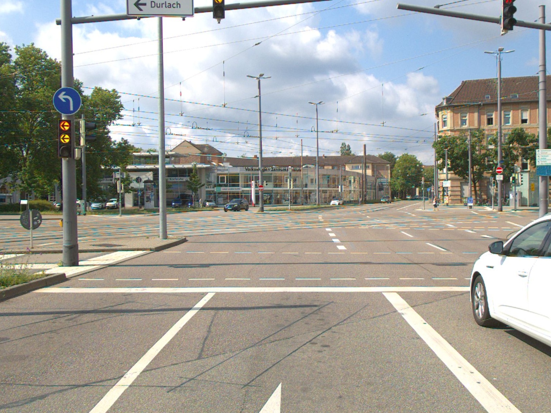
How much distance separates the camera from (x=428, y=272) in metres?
12.7

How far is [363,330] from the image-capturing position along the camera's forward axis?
7.00 m

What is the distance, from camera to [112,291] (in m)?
9.88

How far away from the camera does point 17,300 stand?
8.94m

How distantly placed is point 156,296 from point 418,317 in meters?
4.14

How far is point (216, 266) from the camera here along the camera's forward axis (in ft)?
44.9

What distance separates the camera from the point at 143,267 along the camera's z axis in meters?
13.4

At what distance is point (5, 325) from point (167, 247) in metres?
11.4

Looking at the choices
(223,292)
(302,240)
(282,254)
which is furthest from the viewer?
(302,240)

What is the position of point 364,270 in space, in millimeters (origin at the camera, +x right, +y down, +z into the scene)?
(2007, 1370, 13235)

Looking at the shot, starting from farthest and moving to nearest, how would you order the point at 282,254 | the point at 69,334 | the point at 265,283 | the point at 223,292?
the point at 282,254, the point at 265,283, the point at 223,292, the point at 69,334

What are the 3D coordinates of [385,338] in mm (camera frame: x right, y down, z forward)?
(1256, 1436, 6676)

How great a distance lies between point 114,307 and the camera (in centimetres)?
837

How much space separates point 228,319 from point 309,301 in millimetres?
1691

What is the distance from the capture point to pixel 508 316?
657 centimetres

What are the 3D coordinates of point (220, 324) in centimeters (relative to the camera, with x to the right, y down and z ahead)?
(-69, 140, 732)

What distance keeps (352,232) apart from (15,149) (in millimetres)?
55997

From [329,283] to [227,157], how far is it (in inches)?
2080

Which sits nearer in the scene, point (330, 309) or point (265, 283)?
point (330, 309)

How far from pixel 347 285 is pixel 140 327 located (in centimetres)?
472

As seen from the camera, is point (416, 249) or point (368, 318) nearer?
point (368, 318)

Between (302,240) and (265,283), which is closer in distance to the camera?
(265,283)

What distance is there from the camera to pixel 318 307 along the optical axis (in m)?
8.45
